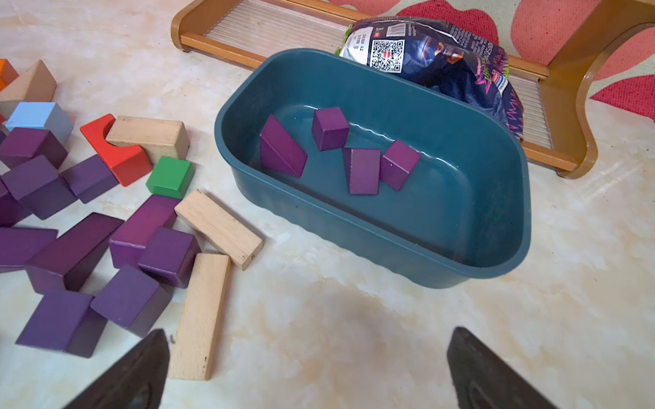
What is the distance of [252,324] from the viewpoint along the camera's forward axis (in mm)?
212

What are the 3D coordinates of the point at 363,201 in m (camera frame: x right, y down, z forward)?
(0.034, -0.004, 0.282)

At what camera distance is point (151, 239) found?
0.657ft

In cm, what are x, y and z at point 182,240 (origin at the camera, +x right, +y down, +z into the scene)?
(-10.5, 2.4, 20.4)

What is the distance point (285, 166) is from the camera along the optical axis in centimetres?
27.2

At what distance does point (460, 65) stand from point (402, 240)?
7.81 inches

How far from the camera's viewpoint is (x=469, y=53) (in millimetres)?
292

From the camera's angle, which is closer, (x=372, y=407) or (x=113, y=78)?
(x=372, y=407)

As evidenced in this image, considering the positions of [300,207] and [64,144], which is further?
[64,144]

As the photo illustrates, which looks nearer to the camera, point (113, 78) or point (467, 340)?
point (467, 340)

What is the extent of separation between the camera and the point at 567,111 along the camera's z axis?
36.0 centimetres

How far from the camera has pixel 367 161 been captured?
275 mm

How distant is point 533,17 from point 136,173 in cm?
56.2

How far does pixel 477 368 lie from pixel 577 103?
1.272 ft

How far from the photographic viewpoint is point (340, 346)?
0.712 feet

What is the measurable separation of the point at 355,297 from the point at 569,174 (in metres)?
0.274

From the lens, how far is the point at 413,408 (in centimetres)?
20.7

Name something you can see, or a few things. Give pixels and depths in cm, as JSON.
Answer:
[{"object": "teal storage bin", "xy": [381, 241], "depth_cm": 19.4}]
